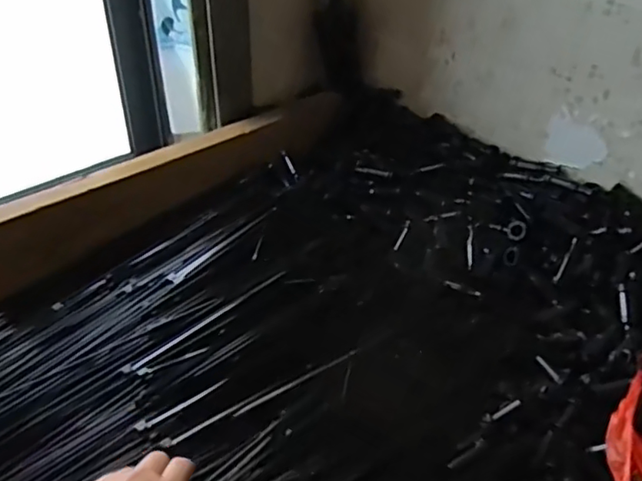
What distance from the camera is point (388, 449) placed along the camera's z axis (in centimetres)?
51.6

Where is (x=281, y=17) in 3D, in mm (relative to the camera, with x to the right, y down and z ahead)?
(-58, -324, 864)

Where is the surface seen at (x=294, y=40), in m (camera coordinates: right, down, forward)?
(-0.040, -0.300, 0.892)

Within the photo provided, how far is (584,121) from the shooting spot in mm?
773

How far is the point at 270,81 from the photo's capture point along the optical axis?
892mm

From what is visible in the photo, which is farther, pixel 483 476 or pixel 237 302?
pixel 237 302

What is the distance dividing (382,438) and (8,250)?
1.460ft

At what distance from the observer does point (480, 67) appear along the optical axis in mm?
840

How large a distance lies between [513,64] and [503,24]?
5.4cm

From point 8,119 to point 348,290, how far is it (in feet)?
3.614

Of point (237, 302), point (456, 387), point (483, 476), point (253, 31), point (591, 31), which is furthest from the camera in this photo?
point (253, 31)

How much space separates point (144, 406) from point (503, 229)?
1.605ft

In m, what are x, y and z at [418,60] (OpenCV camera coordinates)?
(0.151, -0.279, 0.920)

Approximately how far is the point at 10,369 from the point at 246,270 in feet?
0.821

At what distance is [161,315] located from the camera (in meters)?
0.602

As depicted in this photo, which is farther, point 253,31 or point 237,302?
point 253,31

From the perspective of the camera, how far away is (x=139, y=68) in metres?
1.031

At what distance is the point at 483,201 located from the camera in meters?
0.812

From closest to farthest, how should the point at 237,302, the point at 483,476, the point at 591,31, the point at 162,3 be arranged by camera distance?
the point at 483,476
the point at 237,302
the point at 591,31
the point at 162,3

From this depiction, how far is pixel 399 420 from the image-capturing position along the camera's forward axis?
52.8 cm

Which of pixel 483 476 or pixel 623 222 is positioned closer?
pixel 483 476

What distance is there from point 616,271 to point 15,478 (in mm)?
650

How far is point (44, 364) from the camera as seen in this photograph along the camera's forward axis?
22.66 inches
